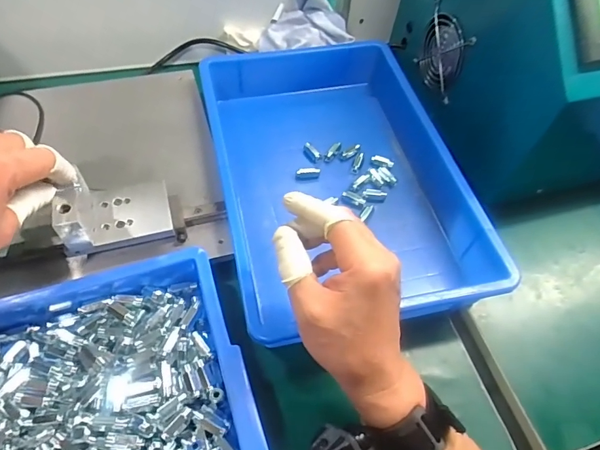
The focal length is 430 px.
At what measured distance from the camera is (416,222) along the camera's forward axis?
1.581ft

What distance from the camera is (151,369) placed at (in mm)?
351

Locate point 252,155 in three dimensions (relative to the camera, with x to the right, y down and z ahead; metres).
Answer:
(-0.057, -0.083, 0.514)

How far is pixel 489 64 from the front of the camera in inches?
18.20

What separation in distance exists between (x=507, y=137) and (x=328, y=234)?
265 mm

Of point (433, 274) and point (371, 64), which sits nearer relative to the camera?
point (433, 274)

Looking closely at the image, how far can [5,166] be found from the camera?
27.2cm

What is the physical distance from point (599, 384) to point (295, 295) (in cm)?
31.7

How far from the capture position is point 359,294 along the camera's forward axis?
27.6 cm

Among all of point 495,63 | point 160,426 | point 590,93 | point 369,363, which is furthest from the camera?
point 495,63

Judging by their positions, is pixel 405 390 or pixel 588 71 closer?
pixel 405 390

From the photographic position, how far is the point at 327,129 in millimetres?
536

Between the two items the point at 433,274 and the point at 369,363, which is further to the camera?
the point at 433,274

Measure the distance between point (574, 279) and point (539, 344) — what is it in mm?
99

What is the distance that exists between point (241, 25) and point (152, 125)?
205 millimetres

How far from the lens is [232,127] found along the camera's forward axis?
1.742ft

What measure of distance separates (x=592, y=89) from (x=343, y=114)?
26.9 cm

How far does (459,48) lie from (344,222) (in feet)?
1.01

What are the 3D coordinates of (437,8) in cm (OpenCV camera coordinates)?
(15.9, -25.1, 49.2)

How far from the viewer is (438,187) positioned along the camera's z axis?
0.47m

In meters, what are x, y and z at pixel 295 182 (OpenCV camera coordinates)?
(-0.005, -0.050, 0.497)

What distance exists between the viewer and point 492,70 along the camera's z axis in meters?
0.46

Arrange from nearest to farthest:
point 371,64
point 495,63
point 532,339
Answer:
point 532,339 → point 495,63 → point 371,64
